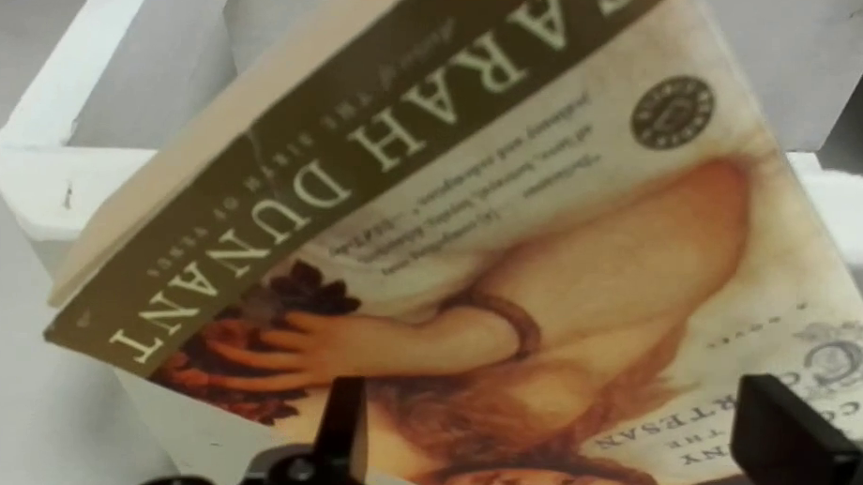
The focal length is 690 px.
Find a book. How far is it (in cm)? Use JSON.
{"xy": [477, 213], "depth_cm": 12.3}
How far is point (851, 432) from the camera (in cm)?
17.9
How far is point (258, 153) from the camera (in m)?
0.11
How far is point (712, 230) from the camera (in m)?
0.12
